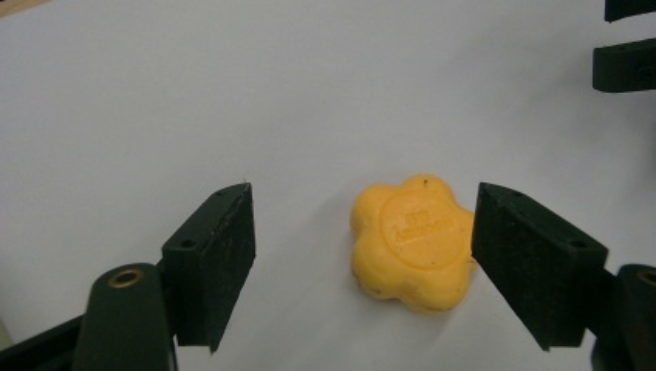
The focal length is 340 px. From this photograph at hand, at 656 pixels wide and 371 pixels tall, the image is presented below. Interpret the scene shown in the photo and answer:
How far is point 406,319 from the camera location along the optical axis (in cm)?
15.8

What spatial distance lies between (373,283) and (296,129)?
11.7cm

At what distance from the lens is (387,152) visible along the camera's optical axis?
20.9 cm

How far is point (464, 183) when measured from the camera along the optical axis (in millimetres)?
198

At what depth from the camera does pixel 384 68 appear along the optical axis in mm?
249

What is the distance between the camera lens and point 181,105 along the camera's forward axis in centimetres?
22.6

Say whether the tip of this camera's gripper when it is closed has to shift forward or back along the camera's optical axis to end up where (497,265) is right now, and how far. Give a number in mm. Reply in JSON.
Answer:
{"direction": "back", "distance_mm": 25}

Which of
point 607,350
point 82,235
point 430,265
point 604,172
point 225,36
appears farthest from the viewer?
point 225,36

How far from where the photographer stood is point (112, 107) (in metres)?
0.225

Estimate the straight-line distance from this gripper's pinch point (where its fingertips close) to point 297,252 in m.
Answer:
0.072

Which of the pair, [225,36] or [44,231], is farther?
[225,36]

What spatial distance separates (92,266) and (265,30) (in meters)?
0.207

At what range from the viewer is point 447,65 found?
252 mm

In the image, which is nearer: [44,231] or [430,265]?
[430,265]

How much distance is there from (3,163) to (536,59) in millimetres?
370

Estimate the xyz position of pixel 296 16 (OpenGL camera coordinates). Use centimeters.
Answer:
(-2.7, 14.3, -28.1)

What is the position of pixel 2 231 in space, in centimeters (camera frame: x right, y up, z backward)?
(-17.4, -2.4, -17.8)

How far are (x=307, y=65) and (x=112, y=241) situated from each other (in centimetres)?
17.1

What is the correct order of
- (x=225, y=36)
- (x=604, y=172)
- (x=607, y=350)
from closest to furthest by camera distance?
(x=607, y=350), (x=604, y=172), (x=225, y=36)

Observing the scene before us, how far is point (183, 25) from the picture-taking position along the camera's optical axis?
273 millimetres

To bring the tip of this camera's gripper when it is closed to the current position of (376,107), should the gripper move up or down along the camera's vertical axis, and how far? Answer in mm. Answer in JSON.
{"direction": "up", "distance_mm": 61}

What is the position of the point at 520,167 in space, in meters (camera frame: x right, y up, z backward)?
(0.118, 0.011, -0.205)

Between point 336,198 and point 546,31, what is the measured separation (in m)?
0.239

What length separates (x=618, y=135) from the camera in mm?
220

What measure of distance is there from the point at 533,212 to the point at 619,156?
0.188 metres

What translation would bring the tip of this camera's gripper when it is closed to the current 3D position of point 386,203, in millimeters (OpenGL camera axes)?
(17, 0, -39)
